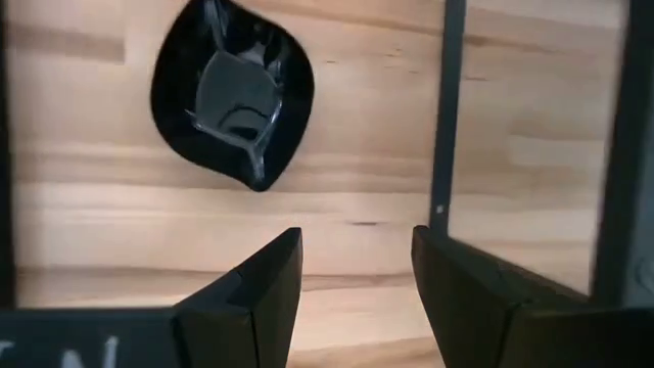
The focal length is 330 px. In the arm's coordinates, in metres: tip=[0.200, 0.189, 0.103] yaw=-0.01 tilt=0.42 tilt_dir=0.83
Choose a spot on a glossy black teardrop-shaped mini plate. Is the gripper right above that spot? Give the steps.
Glossy black teardrop-shaped mini plate: pixel (232, 95)
Spot straight below the gripper: (297, 209)
Offset right in the image ≈ -0.040 m
Offset up in the image ≈ 0.065 m
Image right, in the arm's axes = (cos(yaw), sin(yaw)) = (cos(-0.01), sin(-0.01)) = (1.000, -0.010)
Image up, in the arm's axes = (-sin(yaw), cos(yaw)) = (0.010, 1.000)
Move = offset right * image right + offset up * image up = -0.040 * (1.000, -0.010) + 0.065 * (0.010, 1.000) = (-0.039, 0.065) m
Goal = tip + move = (0.200, 0.189) + (-0.039, 0.065) = (0.161, 0.254) m
Length of the move = sqrt((-0.039)^2 + 0.065^2) = 0.076 m
Lined up (within 0.02 m)? 0.076 >= 0.02, so no
